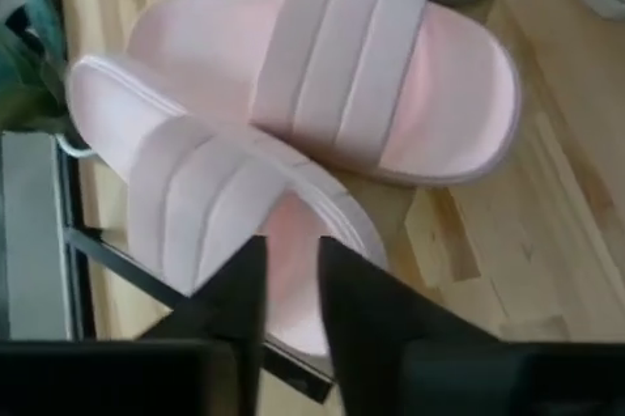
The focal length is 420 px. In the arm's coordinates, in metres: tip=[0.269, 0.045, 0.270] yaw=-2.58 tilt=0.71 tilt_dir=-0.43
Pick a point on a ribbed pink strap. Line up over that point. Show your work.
Ribbed pink strap: pixel (334, 68)
Spot straight below the gripper: (416, 275)
Error right in the image ~ -0.009 m
Error up in the image ~ 0.094 m
Image right, in the arm's axes = (cos(yaw), sin(yaw)) = (cos(-2.58), sin(-2.58)) = (-0.846, -0.533)
Image up, in the arm's axes = (-sin(yaw), cos(yaw)) = (0.533, -0.846)
Move = error right * image right + error up * image up = -0.009 * (-0.846, -0.533) + 0.094 * (0.533, -0.846) = (0.058, -0.075) m
Target = tip + move = (0.269, 0.045) + (0.058, -0.075) = (0.327, -0.030) m
Distance to move = sqrt(0.058**2 + (-0.075)**2) = 0.095 m
Lined up to begin with (within 0.02 m)? 0.095 >= 0.02, so no
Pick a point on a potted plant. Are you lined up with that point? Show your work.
Potted plant: pixel (12, 102)
Spot straight below the gripper: (416, 275)
Error right in the image ~ -0.276 m
Error up in the image ~ 0.134 m
Image right, in the arm's axes = (cos(yaw), sin(yaw)) = (cos(-2.58), sin(-2.58)) = (-0.846, -0.533)
Image up, in the arm's axes = (-sin(yaw), cos(yaw)) = (0.533, -0.846)
Move = error right * image right + error up * image up = -0.276 * (-0.846, -0.533) + 0.134 * (0.533, -0.846) = (0.305, 0.034) m
Target = tip + move = (0.269, 0.045) + (0.305, 0.034) = (0.574, 0.079) m
Distance to move = sqrt(0.305**2 + 0.034**2) = 0.307 m
Lined up (within 0.02 m)? 0.307 >= 0.02, so no
